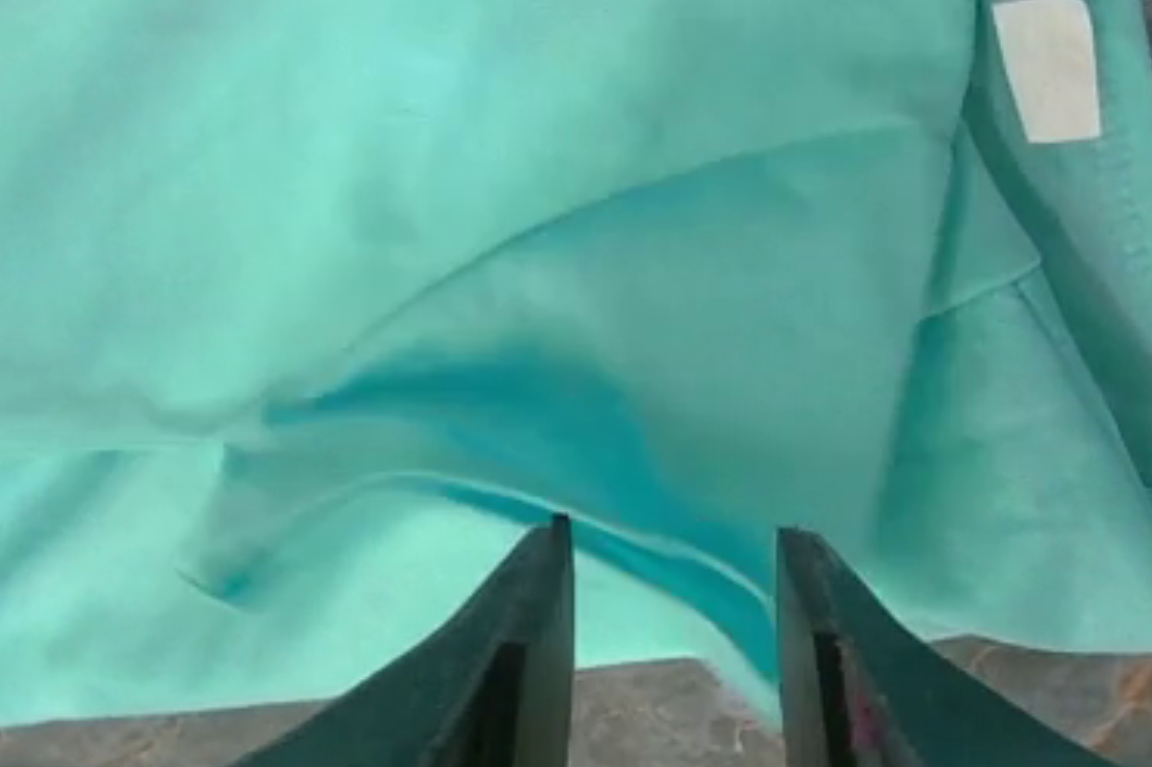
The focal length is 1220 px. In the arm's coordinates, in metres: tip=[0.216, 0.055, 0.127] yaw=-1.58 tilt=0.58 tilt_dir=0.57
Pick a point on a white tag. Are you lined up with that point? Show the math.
White tag: pixel (1044, 23)
Going straight down, the gripper lands at: (832, 325)
Gap right in the image: about 0.031 m
Gap up in the image: about 0.053 m
Image right, in the arm's axes = (cos(yaw), sin(yaw)) = (cos(-1.58), sin(-1.58)) = (-0.009, -1.000)
Image up, in the arm's axes = (-sin(yaw), cos(yaw)) = (1.000, -0.009)
Move = gap right * image right + gap up * image up = 0.031 * (-0.009, -1.000) + 0.053 * (1.000, -0.009) = (0.053, -0.031) m
New position = tip + move = (0.216, 0.055) + (0.053, -0.031) = (0.269, 0.024) m
Length of the move = sqrt(0.053^2 + (-0.031)^2) = 0.061 m
Lined up (within 0.02 m)? 0.061 >= 0.02, so no
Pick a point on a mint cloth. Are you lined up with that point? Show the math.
Mint cloth: pixel (492, 147)
Going straight down, the gripper lands at: (832, 325)
Gap right in the image: about -0.073 m
Gap up in the image: about 0.026 m
Image right, in the arm's axes = (cos(yaw), sin(yaw)) = (cos(-1.58), sin(-1.58)) = (-0.009, -1.000)
Image up, in the arm's axes = (-sin(yaw), cos(yaw)) = (1.000, -0.009)
Move = gap right * image right + gap up * image up = -0.073 * (-0.009, -1.000) + 0.026 * (1.000, -0.009) = (0.027, 0.073) m
New position = tip + move = (0.216, 0.055) + (0.027, 0.073) = (0.243, 0.128) m
Length of the move = sqrt(0.027^2 + 0.073^2) = 0.078 m
Lined up (within 0.02 m)? 0.078 >= 0.02, so no
